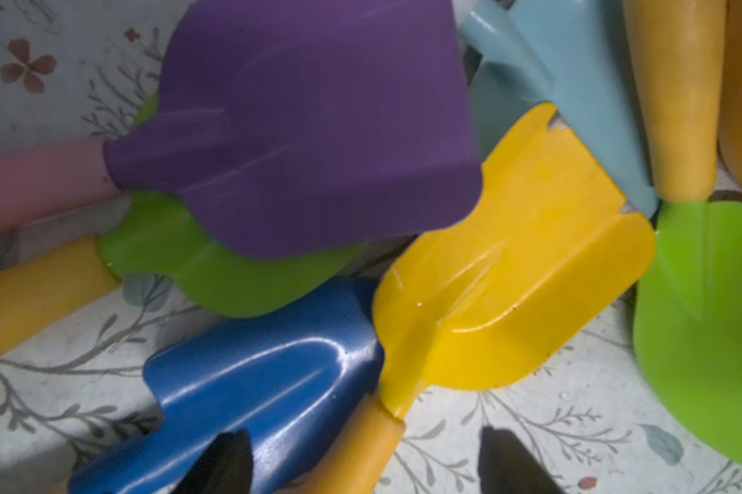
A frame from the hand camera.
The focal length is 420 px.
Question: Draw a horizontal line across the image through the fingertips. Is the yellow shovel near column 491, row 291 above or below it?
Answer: above

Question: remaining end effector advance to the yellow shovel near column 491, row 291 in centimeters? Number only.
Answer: 4.6

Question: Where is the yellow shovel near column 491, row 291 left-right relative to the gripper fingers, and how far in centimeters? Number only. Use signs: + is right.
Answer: 4.2

